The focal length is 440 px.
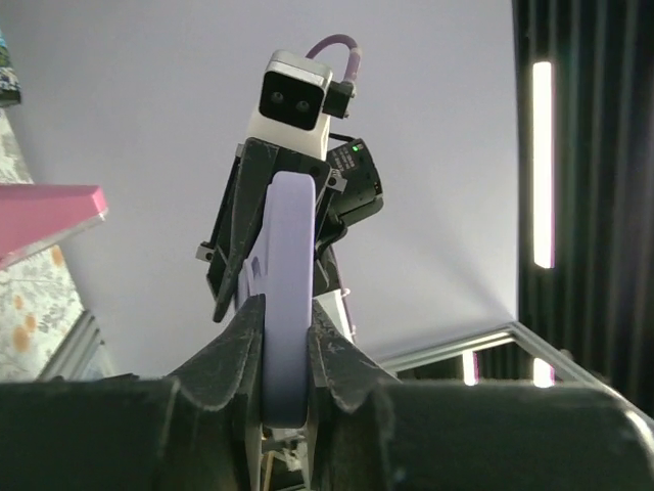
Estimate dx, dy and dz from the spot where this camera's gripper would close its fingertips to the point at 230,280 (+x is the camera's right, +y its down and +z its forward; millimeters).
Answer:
(-43, 0, 104)

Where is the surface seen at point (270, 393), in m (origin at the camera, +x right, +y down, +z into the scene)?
(-0.014, 0.036, 0.106)

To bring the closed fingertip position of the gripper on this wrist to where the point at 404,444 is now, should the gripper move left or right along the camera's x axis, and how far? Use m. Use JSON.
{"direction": "right", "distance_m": 0.020}

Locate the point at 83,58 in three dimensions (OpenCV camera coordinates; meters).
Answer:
(-0.425, -0.326, 0.733)

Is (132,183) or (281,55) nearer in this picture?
(281,55)

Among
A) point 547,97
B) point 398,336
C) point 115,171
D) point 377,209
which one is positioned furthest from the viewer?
point 547,97

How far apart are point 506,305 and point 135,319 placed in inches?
33.22

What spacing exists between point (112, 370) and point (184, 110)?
56.7 cm

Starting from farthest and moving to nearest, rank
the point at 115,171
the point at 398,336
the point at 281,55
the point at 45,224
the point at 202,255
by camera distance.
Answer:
the point at 398,336
the point at 115,171
the point at 45,224
the point at 202,255
the point at 281,55

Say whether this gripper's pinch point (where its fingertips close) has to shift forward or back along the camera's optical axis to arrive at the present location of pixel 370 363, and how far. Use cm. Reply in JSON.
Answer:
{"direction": "back", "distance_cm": 5.9}

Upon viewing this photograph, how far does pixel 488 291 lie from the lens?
104.6 cm

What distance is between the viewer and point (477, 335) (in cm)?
108.0

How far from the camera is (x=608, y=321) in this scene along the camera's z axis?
2.481 m

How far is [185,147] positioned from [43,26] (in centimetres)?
30.2

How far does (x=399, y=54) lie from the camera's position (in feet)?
2.762

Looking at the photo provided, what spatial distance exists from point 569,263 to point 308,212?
2.914 metres

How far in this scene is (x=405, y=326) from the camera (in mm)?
1031

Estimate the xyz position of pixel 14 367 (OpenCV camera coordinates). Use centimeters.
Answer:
(-42.9, 16.8, 56.5)

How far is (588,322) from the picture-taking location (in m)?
2.634

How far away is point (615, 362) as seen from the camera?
249.8 cm

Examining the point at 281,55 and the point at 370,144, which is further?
the point at 370,144

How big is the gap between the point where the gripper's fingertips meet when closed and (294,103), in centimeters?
18.4

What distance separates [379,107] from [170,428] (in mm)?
882

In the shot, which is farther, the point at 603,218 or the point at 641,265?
the point at 603,218

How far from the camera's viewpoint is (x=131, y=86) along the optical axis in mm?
763

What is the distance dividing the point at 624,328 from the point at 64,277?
102.78 inches

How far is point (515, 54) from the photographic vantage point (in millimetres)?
887
